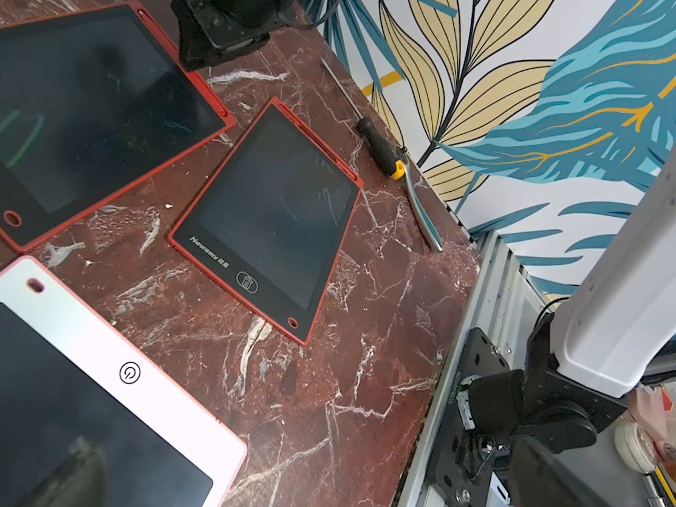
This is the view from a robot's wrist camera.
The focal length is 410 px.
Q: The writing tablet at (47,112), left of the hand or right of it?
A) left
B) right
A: A
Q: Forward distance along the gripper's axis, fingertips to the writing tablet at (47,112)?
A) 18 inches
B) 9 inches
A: B
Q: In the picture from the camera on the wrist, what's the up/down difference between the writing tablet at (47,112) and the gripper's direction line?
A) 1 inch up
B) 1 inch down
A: A
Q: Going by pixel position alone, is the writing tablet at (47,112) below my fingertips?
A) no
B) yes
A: A
